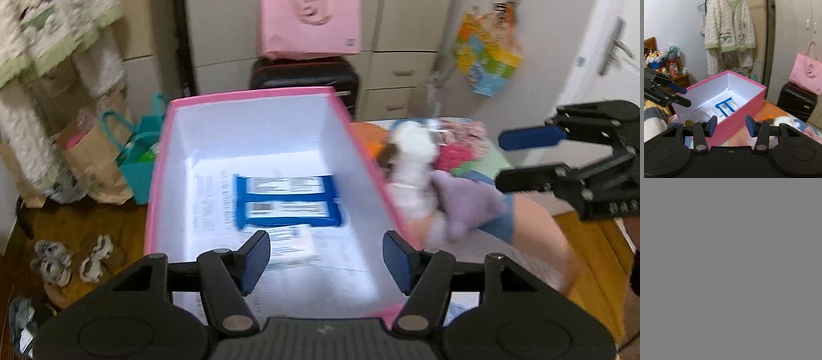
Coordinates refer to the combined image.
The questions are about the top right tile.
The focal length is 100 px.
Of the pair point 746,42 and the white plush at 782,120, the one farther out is point 746,42.
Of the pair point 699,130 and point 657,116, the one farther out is point 657,116.
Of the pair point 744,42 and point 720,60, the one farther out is point 720,60.
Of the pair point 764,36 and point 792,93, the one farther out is point 764,36.
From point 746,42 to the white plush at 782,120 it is 95.9 centimeters.
